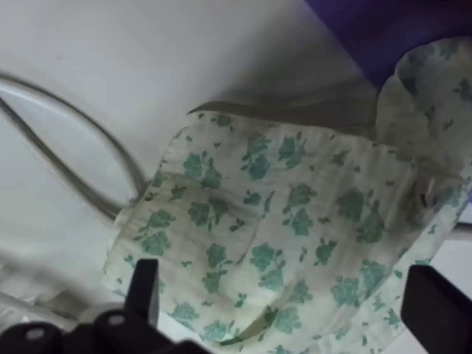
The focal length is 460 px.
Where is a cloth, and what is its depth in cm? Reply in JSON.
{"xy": [288, 214], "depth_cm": 23.0}
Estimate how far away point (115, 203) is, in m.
0.30
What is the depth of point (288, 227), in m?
0.23
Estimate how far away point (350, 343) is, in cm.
27.1
